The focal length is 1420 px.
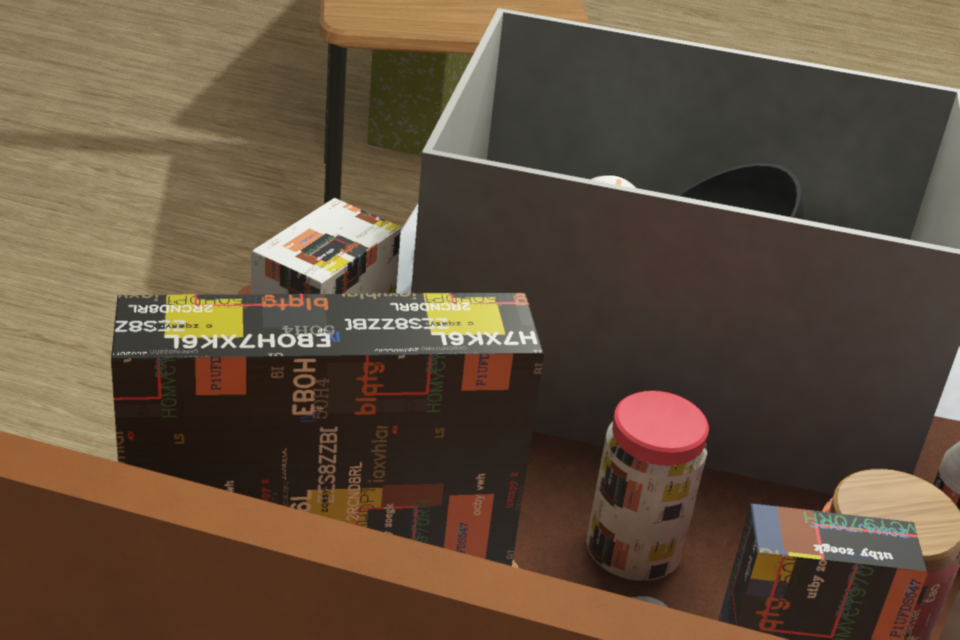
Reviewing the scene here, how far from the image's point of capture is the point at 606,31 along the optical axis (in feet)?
3.798

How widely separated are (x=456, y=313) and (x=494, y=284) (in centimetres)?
31.4

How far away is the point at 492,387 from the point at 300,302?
0.103 metres

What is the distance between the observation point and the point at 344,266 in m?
0.966

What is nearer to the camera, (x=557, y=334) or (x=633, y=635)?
(x=633, y=635)

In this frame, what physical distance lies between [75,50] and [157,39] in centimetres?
18.4

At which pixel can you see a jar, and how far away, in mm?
(647,485), 904 mm

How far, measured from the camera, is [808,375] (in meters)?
0.997

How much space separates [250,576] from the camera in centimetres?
45.7

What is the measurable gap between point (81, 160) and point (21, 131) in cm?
16.5

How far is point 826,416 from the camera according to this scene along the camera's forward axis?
101.4cm

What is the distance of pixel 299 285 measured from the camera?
3.148ft

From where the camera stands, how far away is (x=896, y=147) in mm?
1161

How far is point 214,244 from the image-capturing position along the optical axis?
8.253 ft

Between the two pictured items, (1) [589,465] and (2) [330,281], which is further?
(1) [589,465]

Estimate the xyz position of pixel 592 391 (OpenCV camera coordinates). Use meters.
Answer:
(0.083, 0.053, 1.045)

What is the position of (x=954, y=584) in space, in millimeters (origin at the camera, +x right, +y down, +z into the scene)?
(330, 184, 986)

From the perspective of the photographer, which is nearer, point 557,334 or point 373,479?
point 373,479
